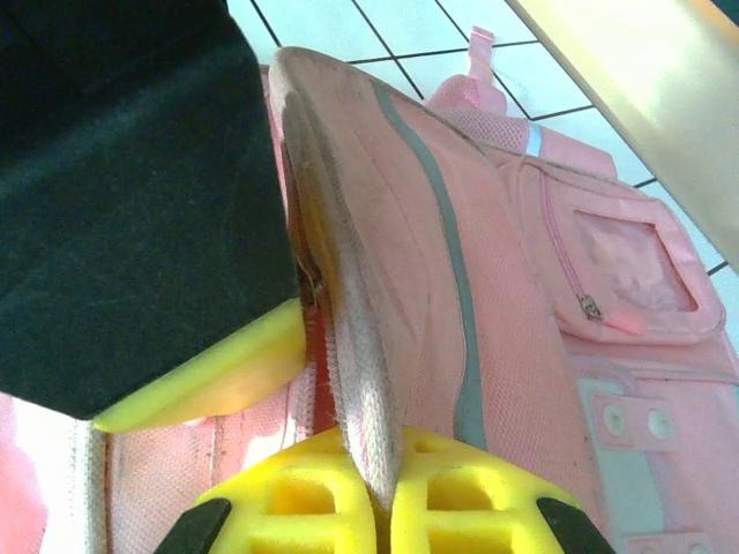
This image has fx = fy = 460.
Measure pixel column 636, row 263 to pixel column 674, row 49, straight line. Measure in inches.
10.5 inches
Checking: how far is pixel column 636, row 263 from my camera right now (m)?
0.301 meters
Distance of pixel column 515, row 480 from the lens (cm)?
6.6 centimeters
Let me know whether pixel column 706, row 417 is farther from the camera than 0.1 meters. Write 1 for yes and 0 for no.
1
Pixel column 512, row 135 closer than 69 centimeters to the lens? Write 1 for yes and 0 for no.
1
